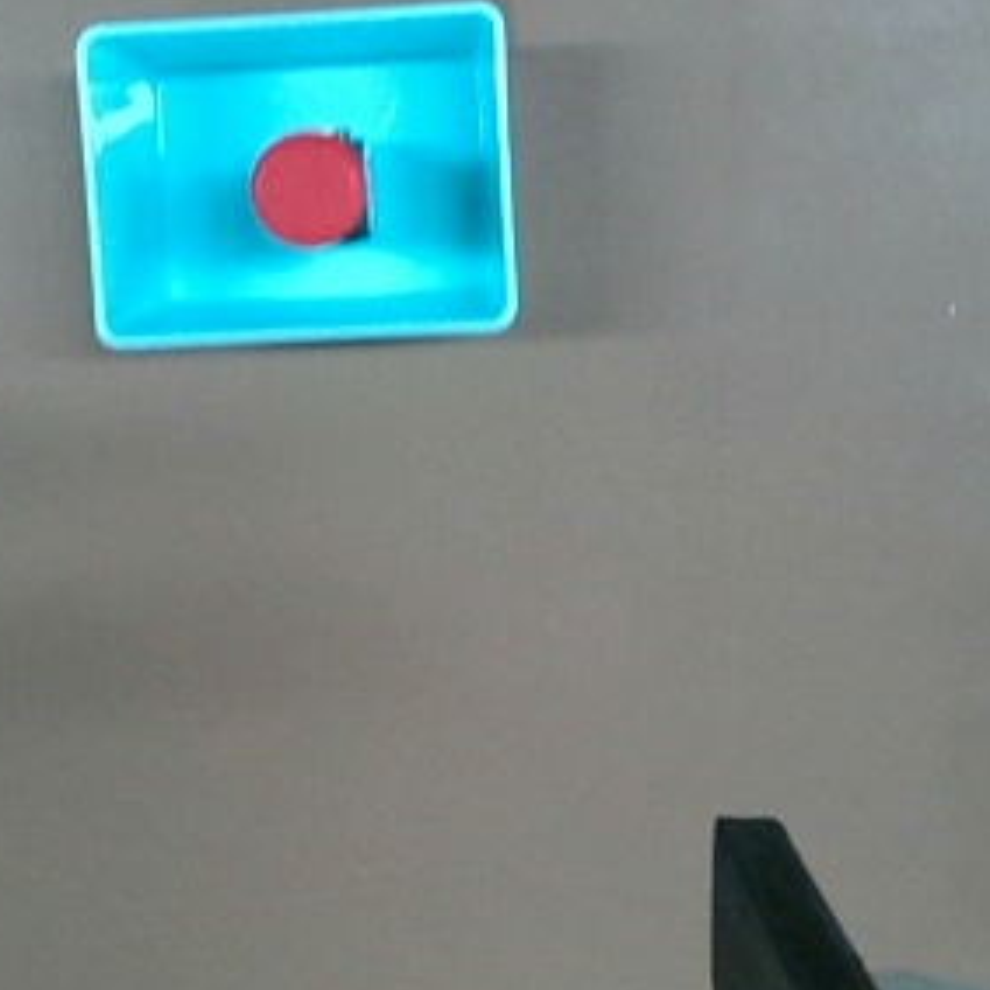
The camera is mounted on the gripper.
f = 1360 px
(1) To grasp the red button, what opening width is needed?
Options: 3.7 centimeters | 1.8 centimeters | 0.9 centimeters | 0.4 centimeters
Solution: 3.7 centimeters
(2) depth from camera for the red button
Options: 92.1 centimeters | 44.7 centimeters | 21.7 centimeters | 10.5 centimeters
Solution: 44.7 centimeters
